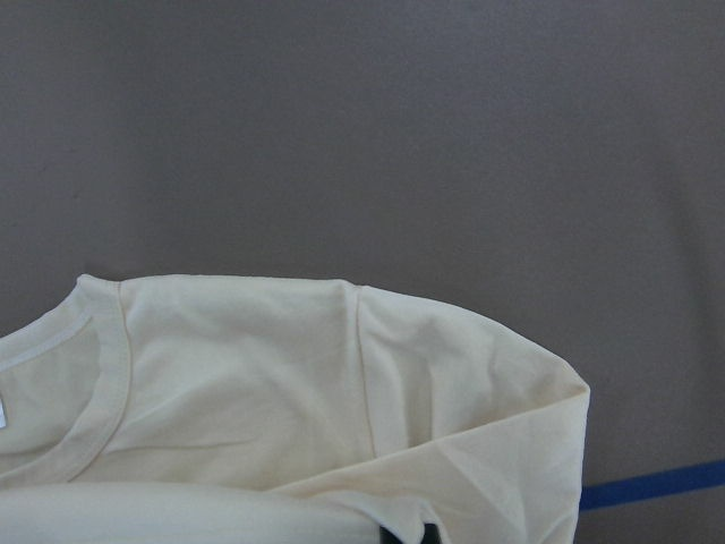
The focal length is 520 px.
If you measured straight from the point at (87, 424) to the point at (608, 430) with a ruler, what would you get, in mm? Close to 235 millimetres.
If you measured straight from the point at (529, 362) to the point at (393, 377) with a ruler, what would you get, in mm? Close to 56 millimetres.
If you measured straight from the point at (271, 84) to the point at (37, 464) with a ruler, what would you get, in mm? Close to 215 millimetres.
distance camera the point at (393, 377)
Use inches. The point at (393, 377) sits about 8.5 inches away.
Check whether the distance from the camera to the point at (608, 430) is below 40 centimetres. Yes
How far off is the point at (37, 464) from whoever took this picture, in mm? That's 257 millimetres.
